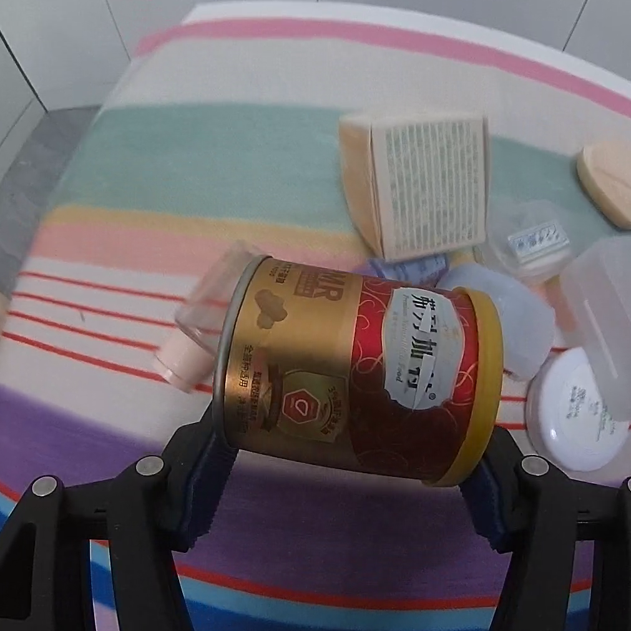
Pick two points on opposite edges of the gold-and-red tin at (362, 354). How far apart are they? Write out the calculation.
Real size ≈ 4.8 cm
Edge pixels: (343, 469), (375, 277)
Apparent size = sqrt((375 - 343)^2 + (469 - 277)^2) = 195 px
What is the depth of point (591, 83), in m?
0.239
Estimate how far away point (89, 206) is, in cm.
17.8
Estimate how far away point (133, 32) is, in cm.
61.5
